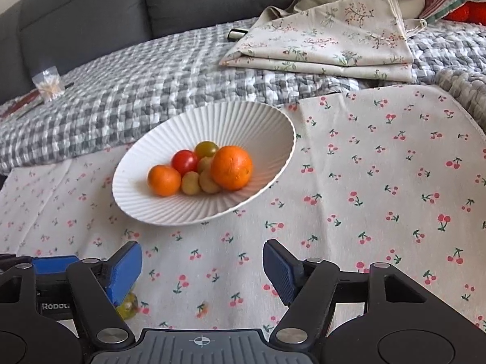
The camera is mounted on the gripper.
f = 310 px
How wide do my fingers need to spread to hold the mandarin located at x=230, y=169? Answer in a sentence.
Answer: My estimate is 0.040 meters.
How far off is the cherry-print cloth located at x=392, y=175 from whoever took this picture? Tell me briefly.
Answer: Estimated at 0.263 meters.
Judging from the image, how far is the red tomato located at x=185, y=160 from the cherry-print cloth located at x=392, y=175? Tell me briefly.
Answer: Straight line: 0.226 meters.
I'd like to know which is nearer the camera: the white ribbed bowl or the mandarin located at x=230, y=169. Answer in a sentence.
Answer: Pretty sure it's the mandarin.
